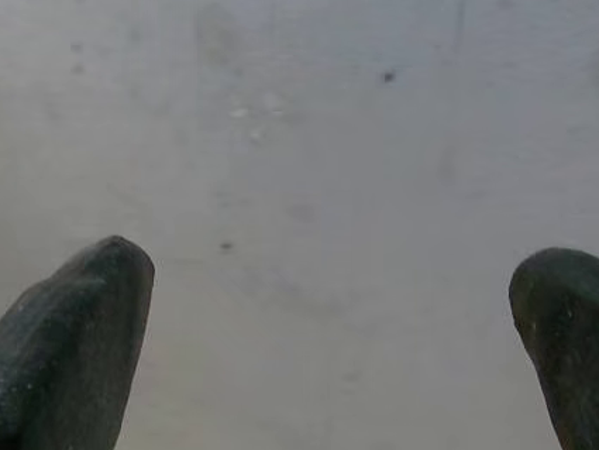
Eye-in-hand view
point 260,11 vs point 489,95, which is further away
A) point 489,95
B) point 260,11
B)
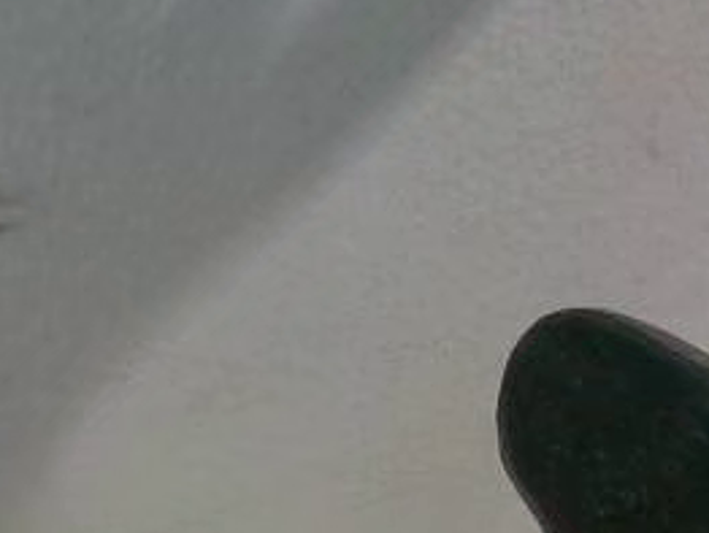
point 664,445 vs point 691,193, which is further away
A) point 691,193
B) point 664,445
A)
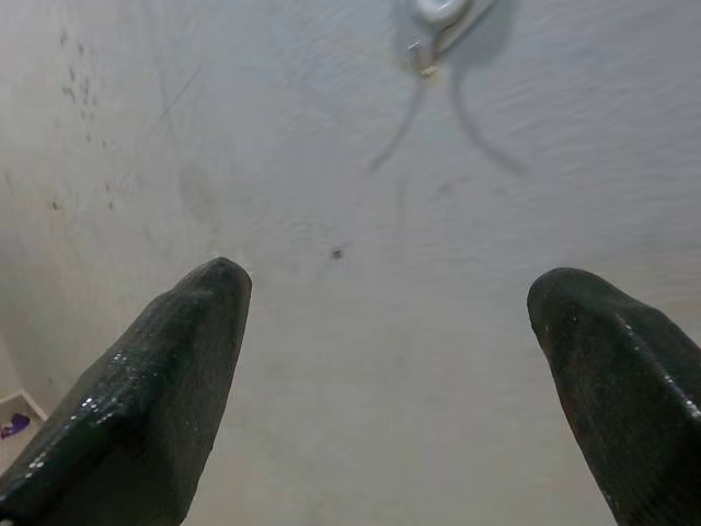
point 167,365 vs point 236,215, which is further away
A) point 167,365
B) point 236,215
B)
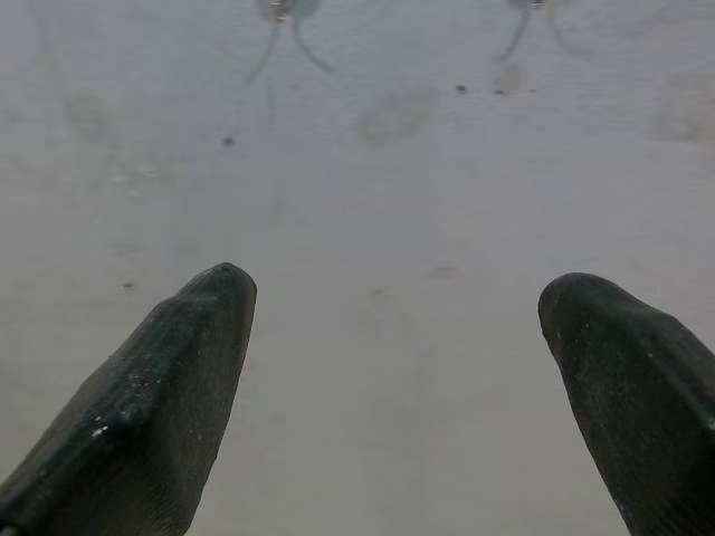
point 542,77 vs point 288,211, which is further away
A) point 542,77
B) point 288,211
B)
